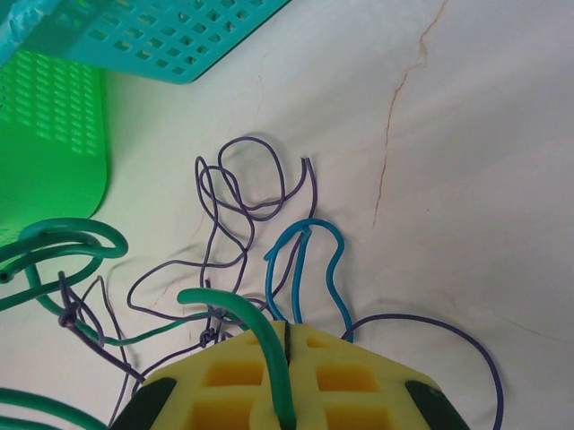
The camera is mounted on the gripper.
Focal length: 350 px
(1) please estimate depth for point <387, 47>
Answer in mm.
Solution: 164 mm, roughly.
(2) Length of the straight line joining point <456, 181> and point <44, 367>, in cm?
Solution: Roughly 32.4 cm.
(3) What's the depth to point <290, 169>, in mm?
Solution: That's 183 mm.
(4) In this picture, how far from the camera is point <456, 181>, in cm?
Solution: Around 13.9 cm.
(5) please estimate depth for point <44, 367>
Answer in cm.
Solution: Somewhere near 27.8 cm.
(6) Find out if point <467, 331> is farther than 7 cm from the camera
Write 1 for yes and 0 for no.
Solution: 1
